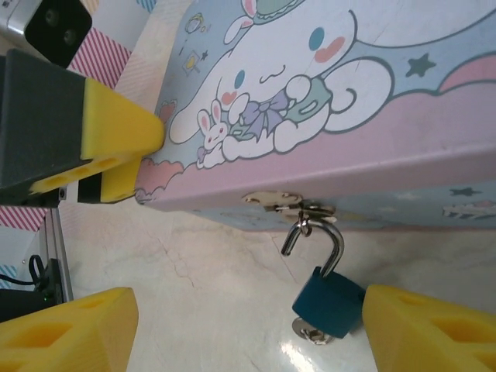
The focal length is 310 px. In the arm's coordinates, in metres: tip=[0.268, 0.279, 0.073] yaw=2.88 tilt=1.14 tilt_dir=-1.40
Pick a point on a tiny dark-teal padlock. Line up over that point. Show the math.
Tiny dark-teal padlock: pixel (328, 299)
Where the gripper would land: (316, 312)
Error right in the picture ≈ 0.005 m
Error up in the picture ≈ 0.003 m
Picture right, in the arm's axes = (cos(yaw), sin(yaw)) = (cos(2.88), sin(2.88)) = (-0.966, 0.259)
Picture up, in the arm's axes = (-sin(yaw), cos(yaw)) = (-0.259, -0.966)
Move = error right · picture right + error up · picture up = 0.005 · (-0.966, 0.259) + 0.003 · (-0.259, -0.966) = (-0.006, -0.002) m
New position = tip + move = (0.268, 0.279) + (-0.006, -0.002) = (0.262, 0.277) m
Length of the move = √((-0.006)² + (-0.002)²) = 0.006 m
Lined up before the move (within 0.02 m)? 0.006 < 0.02, so yes
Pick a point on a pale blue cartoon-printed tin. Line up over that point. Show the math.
Pale blue cartoon-printed tin: pixel (371, 93)
Where the gripper would land: (316, 312)
Error right in the picture ≈ 0.052 m
Error up in the picture ≈ 0.040 m
Picture right, in the arm's axes = (cos(yaw), sin(yaw)) = (cos(2.88), sin(2.88)) = (-0.966, 0.259)
Picture up, in the arm's axes = (-sin(yaw), cos(yaw)) = (-0.259, -0.966)
Move = error right · picture right + error up · picture up = 0.052 · (-0.966, 0.259) + 0.040 · (-0.259, -0.966) = (-0.061, -0.025) m
New position = tip + move = (0.268, 0.279) + (-0.061, -0.025) = (0.207, 0.254) m
Length of the move = √((-0.061)² + (-0.025)²) = 0.066 m
Lined up before the move (within 0.02 m)? 0.066 ≥ 0.02, so no
